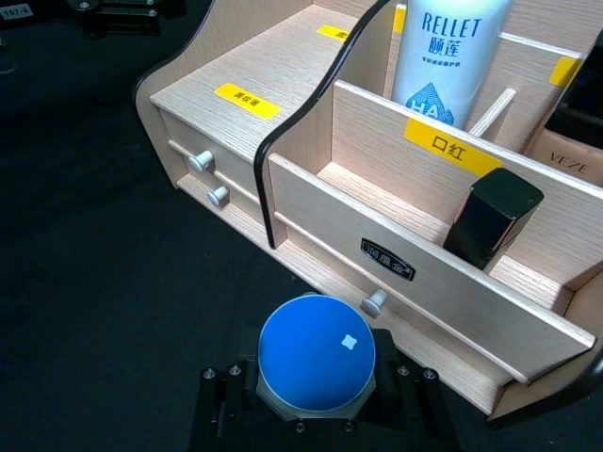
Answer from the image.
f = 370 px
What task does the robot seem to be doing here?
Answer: Putting cosmetics into an organizer
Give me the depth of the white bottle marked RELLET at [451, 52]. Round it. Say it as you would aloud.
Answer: six inches
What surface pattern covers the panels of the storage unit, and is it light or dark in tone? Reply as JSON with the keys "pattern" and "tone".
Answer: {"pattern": "wood grain", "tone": "light"}
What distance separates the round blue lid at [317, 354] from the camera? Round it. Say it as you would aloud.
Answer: six inches
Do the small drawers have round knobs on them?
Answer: Yes
